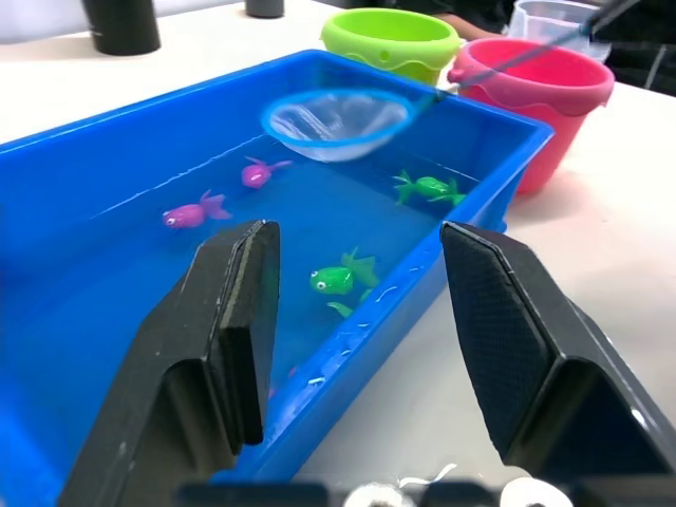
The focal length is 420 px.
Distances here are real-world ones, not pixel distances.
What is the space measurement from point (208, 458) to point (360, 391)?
13.0 centimetres

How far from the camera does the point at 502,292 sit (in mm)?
67

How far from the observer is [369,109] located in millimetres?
294

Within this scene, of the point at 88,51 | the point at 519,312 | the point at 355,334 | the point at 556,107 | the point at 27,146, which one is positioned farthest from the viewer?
the point at 88,51

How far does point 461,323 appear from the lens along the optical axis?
8.6cm

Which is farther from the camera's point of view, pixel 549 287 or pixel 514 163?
pixel 514 163

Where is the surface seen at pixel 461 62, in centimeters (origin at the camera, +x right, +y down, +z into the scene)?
(9.5, -14.0, 30.7)

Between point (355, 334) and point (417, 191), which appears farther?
point (417, 191)

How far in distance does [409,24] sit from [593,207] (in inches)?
9.40

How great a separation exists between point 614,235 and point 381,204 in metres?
0.181

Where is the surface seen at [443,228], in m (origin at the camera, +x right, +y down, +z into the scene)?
(0.025, -0.005, 0.097)

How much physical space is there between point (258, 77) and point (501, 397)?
0.888 ft

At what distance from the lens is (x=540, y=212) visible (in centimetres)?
31.1

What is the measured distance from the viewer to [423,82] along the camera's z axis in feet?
1.070

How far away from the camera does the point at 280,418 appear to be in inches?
4.34

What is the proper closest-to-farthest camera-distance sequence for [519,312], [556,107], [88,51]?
[519,312] → [556,107] → [88,51]

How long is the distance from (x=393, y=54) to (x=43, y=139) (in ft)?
0.792

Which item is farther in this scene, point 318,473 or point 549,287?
point 318,473

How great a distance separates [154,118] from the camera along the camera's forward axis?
9.40 inches

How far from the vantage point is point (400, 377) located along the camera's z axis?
192 mm

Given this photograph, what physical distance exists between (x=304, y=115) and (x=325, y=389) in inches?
8.15

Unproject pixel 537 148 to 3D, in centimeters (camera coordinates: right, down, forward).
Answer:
(12.2, -6.1, 24.5)

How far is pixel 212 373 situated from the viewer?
5.6 centimetres
